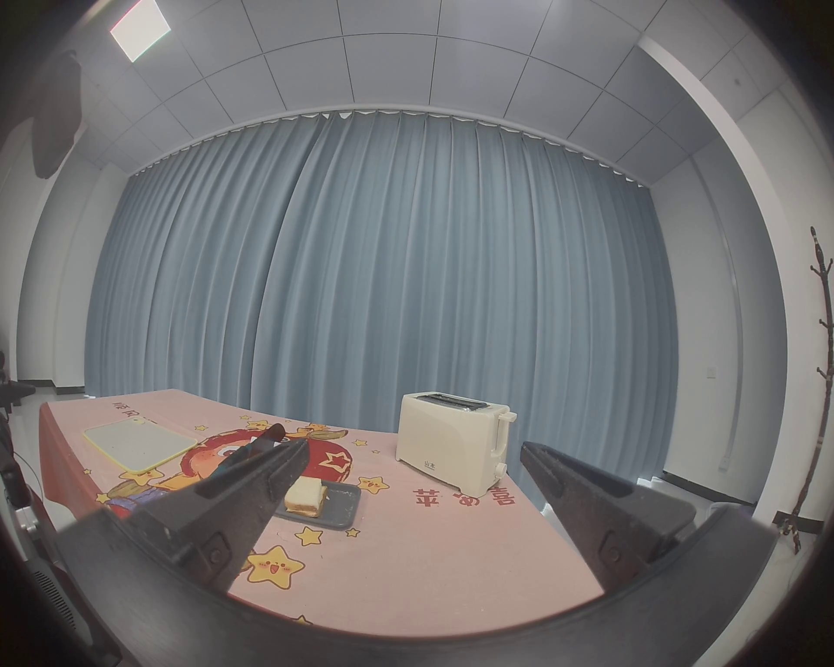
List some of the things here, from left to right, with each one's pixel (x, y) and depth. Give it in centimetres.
bread slice: [306, 496], 26.6 cm
blue curtain: [333, 268], 118.1 cm
dark gray tray: [340, 505], 29.4 cm
white toaster: [461, 442], 38.0 cm

